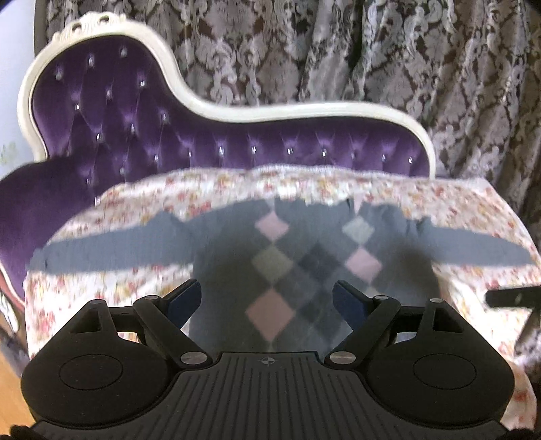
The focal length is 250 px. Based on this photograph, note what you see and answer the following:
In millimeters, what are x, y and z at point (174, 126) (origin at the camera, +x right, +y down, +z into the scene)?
(-251, -270, 615)

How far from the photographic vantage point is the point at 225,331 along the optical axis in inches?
11.30

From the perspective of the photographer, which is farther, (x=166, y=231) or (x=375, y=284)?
(x=166, y=231)

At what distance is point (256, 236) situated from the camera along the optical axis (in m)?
0.43

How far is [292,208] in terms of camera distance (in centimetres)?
50.3

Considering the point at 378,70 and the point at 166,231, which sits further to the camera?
the point at 378,70

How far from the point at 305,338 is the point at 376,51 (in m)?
0.72

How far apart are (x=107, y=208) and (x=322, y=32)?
2.225 feet

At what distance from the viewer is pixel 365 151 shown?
643 millimetres

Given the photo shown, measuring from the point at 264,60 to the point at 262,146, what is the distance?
0.25m

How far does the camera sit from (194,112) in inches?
24.53

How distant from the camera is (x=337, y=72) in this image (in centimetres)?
55.6

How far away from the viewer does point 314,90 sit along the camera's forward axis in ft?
1.96

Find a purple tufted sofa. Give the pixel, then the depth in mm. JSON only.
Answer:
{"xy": [135, 135], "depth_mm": 590}

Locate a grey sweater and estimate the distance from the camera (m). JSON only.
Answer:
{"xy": [237, 271], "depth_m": 0.369}

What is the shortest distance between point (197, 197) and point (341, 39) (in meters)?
0.54

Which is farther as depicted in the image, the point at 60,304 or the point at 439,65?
the point at 439,65

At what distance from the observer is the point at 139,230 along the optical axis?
0.44 m

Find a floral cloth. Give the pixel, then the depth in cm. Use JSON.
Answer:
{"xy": [118, 210], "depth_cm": 51.3}

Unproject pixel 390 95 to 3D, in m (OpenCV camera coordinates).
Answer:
(0.356, -0.375, 0.590)
